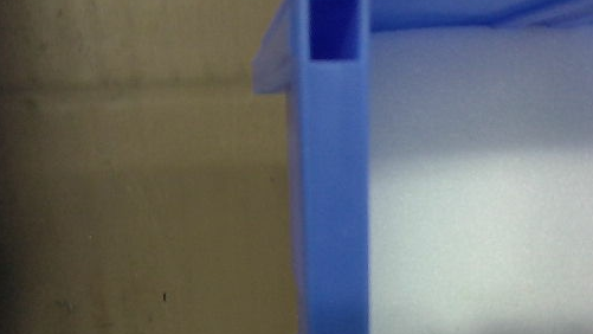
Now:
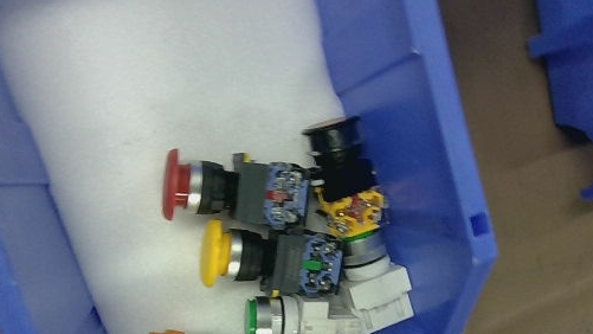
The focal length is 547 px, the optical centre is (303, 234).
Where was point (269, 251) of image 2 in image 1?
out of view
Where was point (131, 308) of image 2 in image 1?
out of view
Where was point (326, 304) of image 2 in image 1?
out of view
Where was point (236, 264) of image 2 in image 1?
out of view
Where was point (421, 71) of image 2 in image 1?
out of view
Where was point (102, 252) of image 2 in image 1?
out of view
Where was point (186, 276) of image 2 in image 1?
out of view
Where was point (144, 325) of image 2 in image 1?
out of view
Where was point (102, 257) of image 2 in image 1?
out of view
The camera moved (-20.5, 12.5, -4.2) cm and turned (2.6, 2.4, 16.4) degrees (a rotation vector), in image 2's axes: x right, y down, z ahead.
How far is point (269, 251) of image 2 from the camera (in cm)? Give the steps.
Same point in image 1: out of view, so can't triangulate
Depth ≈ 30.5 cm
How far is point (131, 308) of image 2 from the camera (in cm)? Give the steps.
Same point in image 1: out of view, so can't triangulate
Depth ≈ 31.5 cm
